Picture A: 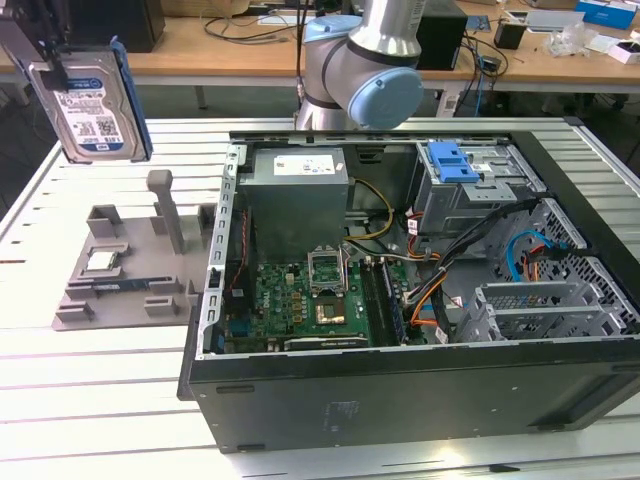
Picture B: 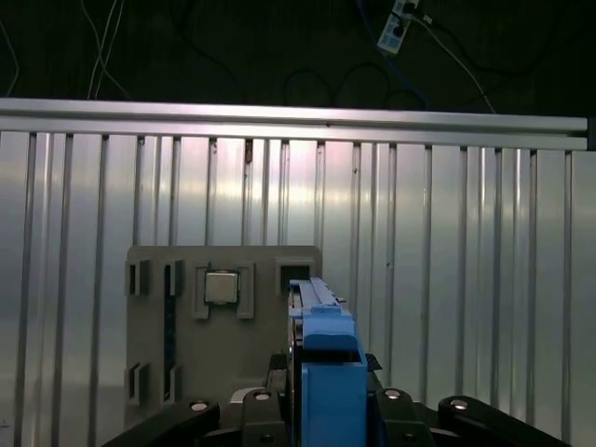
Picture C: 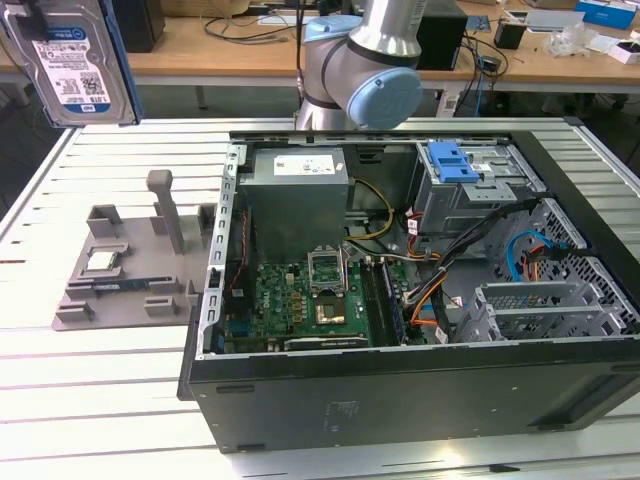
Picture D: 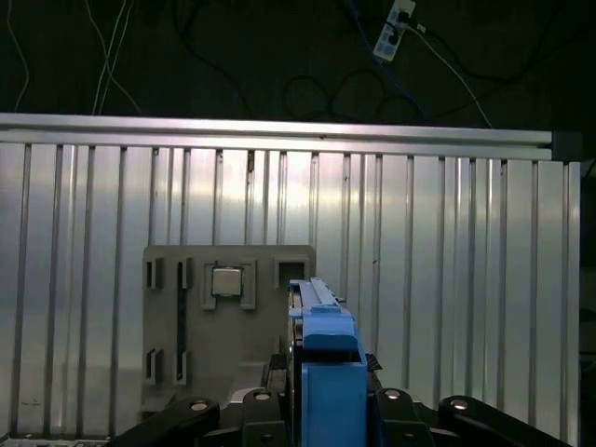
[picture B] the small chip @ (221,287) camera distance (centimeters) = 38.2
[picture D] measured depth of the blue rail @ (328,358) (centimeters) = 12.5
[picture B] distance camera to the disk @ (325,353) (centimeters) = 12.8
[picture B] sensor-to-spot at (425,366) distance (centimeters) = 40.1
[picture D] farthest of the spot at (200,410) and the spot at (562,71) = spot at (562,71)
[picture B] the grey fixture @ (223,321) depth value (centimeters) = 39.2
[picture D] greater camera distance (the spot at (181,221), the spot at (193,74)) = spot at (193,74)
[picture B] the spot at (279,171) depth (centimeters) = 40.8
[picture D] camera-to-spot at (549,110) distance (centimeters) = 131.3
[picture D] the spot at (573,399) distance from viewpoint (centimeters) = 45.0
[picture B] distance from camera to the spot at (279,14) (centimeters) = 125.5
